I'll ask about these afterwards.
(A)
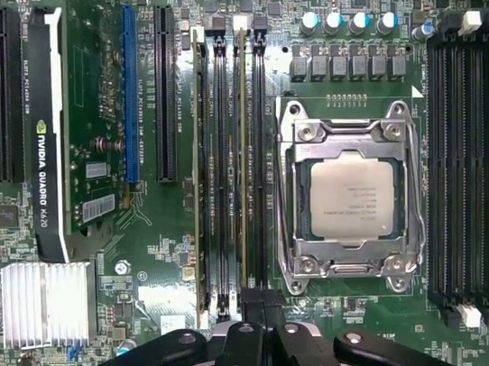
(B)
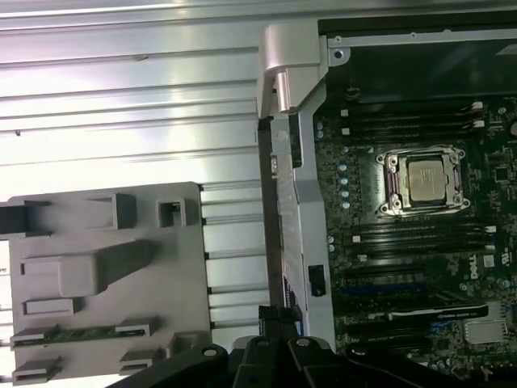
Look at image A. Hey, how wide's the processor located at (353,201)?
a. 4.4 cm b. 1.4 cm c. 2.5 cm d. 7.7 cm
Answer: a
